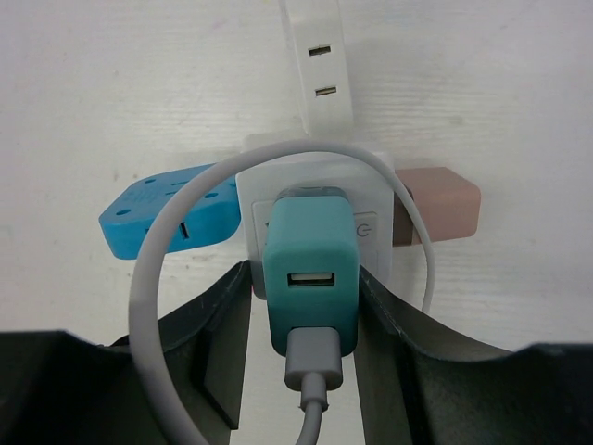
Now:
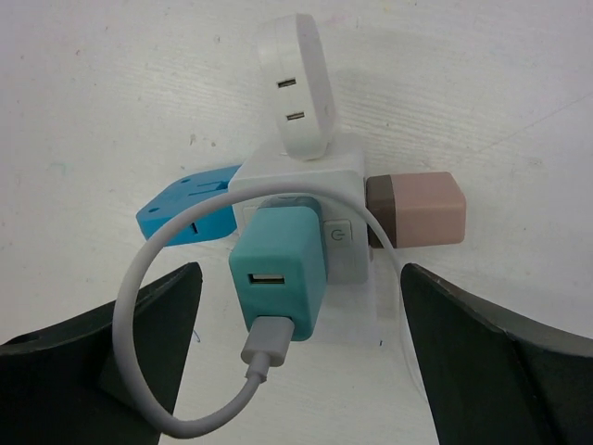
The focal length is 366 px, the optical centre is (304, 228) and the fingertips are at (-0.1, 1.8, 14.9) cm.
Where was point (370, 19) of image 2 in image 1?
[251, 17]
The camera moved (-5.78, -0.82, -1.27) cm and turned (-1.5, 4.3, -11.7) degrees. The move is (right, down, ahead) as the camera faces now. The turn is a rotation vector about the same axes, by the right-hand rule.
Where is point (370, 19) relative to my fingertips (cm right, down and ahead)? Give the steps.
Same point in image 1: (251, 17)
Lens distortion: small
Corrected for the turn = (251, 17) rotated by (1.5, -4.3, 11.7) degrees = (268, -7)
Shift in x = 268 - 370 = -102 px
Pixels from centre = 268 - 304 = -36 px
Depth = (focal length · move right - pixels from centre · move ahead) / shift = (366 · (-5.78) - (-36) · (-1.27)) / (-102) = (-2115.48 - 45.72) / (-102) = -2161.2 / (-102) = 21.2 cm
Right of the camera = (x - centre x) · depth / focal length = (370 - 304) · 21.2 / 366 = 3.8 cm
Down from the camera = (y - centre y) · depth / focal length = (19 - 228) · 21.2 / 366 = -12.1 cm
Offset = (right, down, depth) - fingertips = (3.8, -12.1, 21.2) - (-0.1, 1.8, 14.9) = (3.9, -13.9, 6.3) cm
If I closed now, would that point be between the fingertips? no
